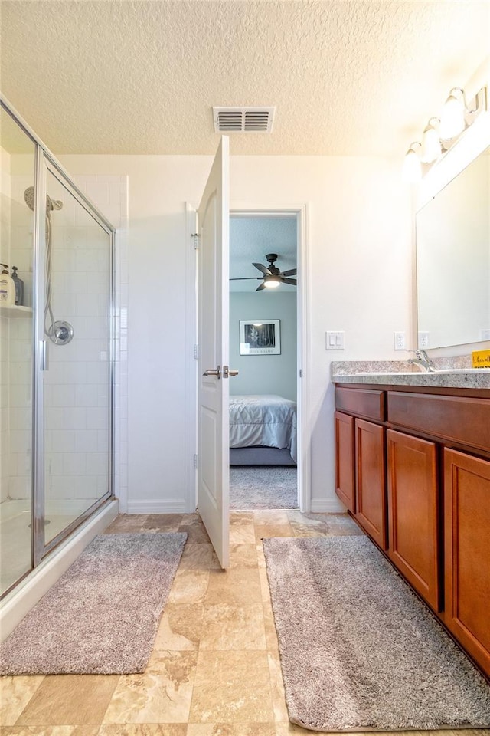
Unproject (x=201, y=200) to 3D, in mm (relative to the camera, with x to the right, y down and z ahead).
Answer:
(-257, -994, 2021)

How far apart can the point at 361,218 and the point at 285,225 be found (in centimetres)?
129

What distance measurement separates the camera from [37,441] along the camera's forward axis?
4.87 ft

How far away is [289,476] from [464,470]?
2220 mm

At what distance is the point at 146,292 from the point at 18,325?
2.49ft

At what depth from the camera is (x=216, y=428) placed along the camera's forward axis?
1667mm

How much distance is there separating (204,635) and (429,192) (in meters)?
2.49

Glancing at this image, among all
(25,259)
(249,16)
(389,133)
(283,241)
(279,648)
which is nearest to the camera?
(279,648)

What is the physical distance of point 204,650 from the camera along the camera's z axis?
105cm

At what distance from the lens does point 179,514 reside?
2.17m

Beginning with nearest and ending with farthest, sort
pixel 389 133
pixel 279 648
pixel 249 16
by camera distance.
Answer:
1. pixel 279 648
2. pixel 249 16
3. pixel 389 133

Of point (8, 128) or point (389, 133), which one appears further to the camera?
point (389, 133)

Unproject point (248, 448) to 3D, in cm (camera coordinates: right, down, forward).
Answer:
(3, 79, 331)

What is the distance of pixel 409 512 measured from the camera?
121cm

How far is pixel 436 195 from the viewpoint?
1977 millimetres

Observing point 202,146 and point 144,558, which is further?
point 202,146

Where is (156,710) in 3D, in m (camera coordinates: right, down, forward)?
(-0.22, 0.86, 0.86)

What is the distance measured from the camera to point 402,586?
1.36 metres

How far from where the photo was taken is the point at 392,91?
1.72 meters

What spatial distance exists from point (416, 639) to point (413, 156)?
233cm

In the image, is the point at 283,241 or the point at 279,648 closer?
the point at 279,648

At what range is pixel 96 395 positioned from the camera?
2119 millimetres

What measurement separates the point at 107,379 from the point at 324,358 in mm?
1402
